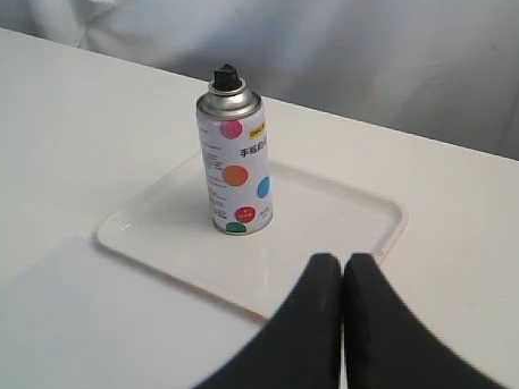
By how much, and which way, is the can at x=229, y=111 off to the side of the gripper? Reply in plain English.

The left-right offset of the can at x=229, y=111 with respect to the end effector is 8.3cm left.

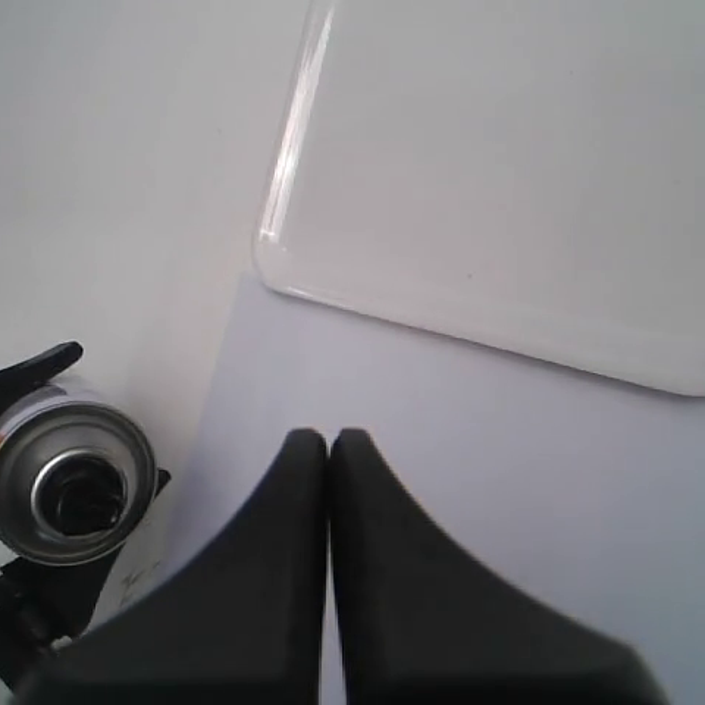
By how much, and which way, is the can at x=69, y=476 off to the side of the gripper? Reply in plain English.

The left-right offset of the can at x=69, y=476 with respect to the end effector is 9.5cm left.

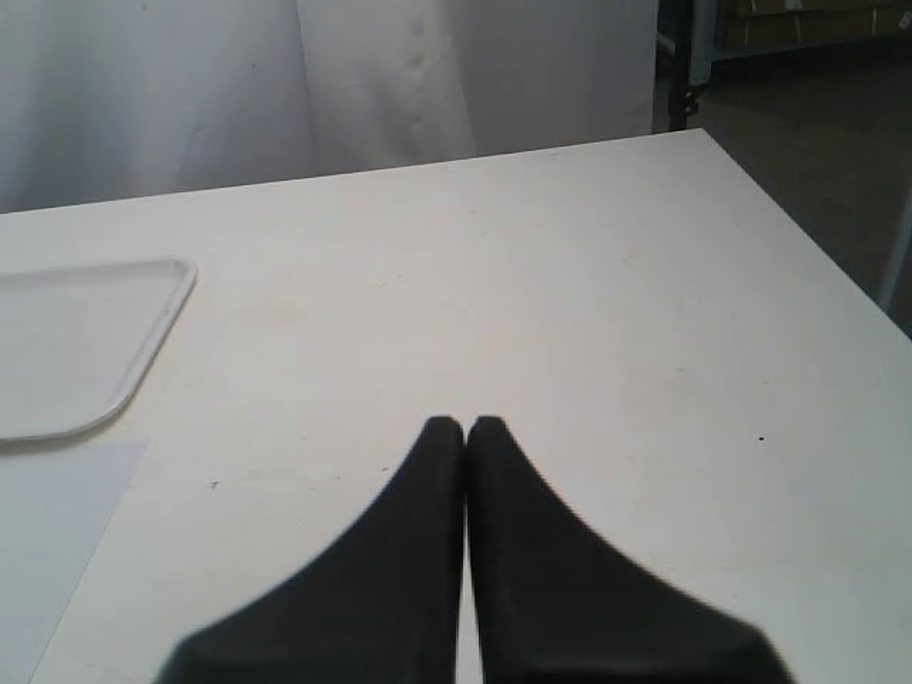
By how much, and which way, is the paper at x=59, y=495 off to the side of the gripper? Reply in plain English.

The left-right offset of the paper at x=59, y=495 with respect to the end effector is 20.3cm left.

